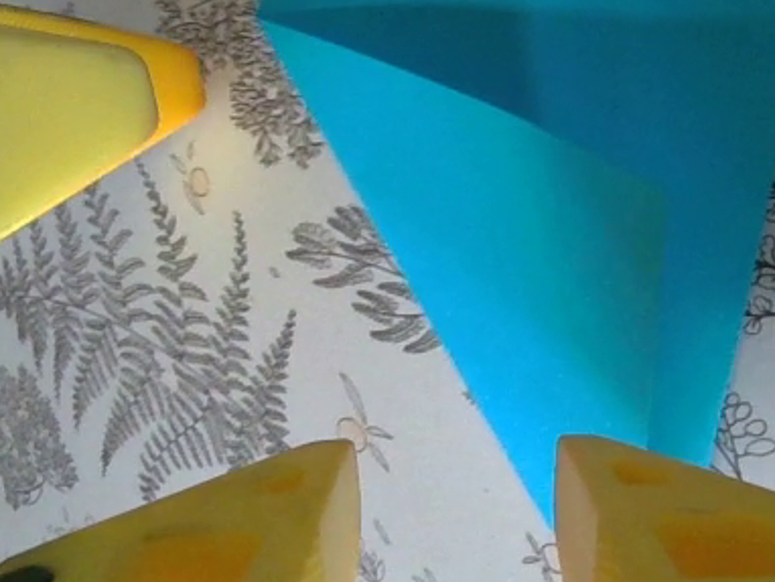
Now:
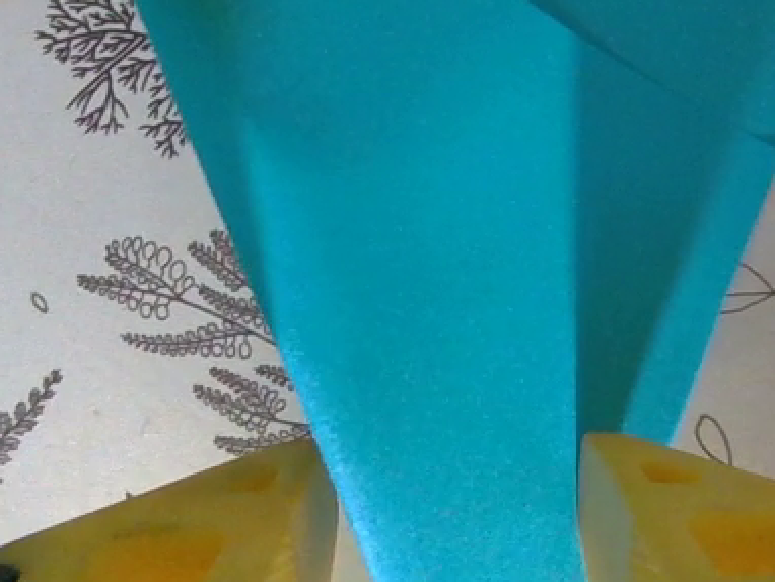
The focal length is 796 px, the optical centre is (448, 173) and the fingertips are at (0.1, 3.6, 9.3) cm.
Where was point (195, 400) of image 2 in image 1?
[355, 312]
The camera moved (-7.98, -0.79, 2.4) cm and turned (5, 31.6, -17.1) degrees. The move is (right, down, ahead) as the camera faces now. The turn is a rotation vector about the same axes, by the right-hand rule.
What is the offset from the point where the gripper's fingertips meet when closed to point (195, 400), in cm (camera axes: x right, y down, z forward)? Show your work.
Same point in image 1: (355, 312)
Lens distortion: small
With the camera's turn undone = (355, 312) rotated by (-5, -31.6, 17.1) degrees = (-249, 312)
Shift in x = -249 - 195 = -444 px
Pixels from centre = -249 - 448 = -697 px
Depth = (focal length * move right - pixels from centre * move ahead) / shift = (796 * (-7.98) - (-697) * 2.4) / (-444) = (-6352.08 - (-1672.8)) / (-444) = -4679.28 / (-444) = 10.5 cm
Right of the camera = (x - centre x) * depth / focal length = (195 - 448) * 10.5 / 796 = -3.3 cm
Down from the camera = (y - centre y) * depth / focal length = (400 - 173) * 10.5 / 796 = 3.0 cm
From the fingertips = (right, down, depth) - fingertips = (-3.3, 3.0, 10.5) - (0.1, 3.6, 9.3) = (-3.4, -0.6, 1.2) cm
Is that point where the fingertips would close? maybe
